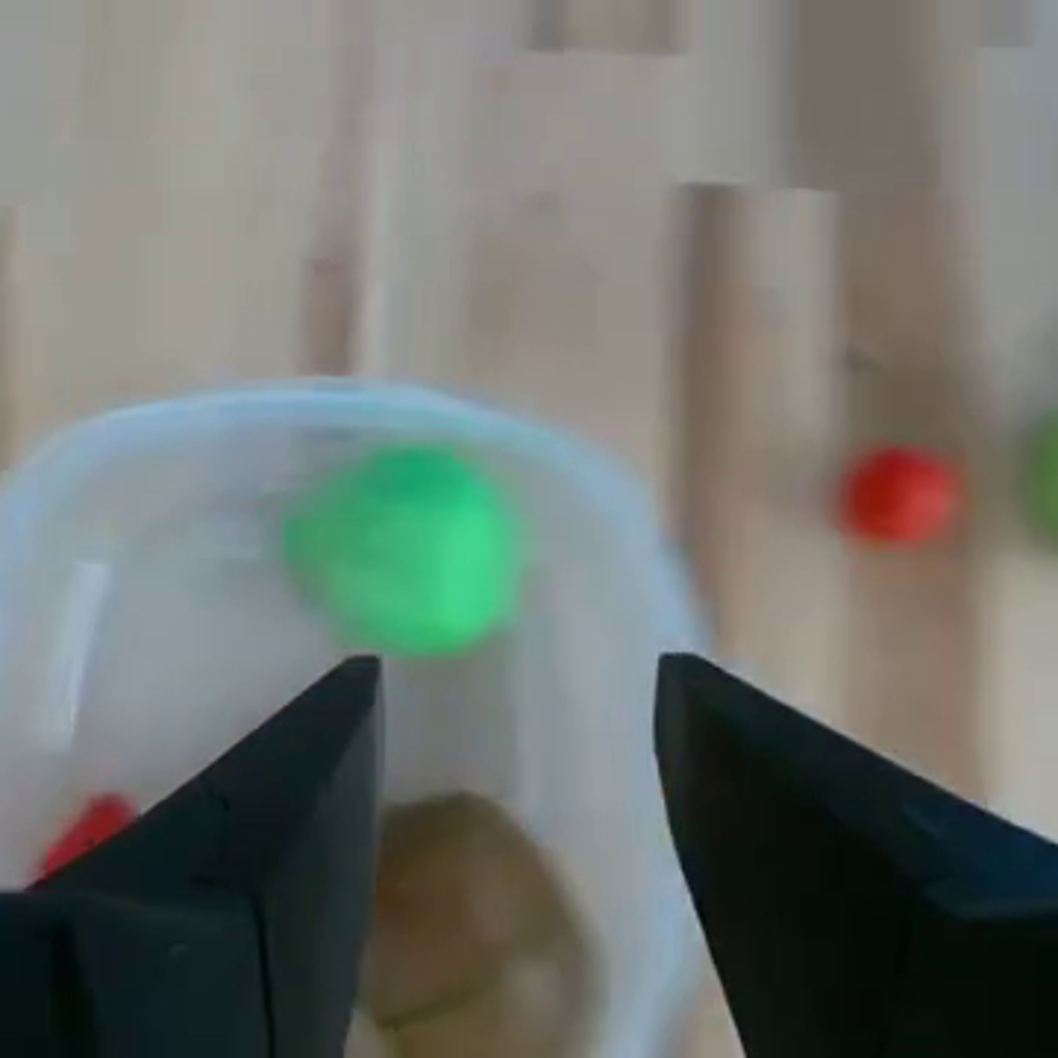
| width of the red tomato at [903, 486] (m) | 0.030 |
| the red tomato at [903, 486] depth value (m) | 0.245 |
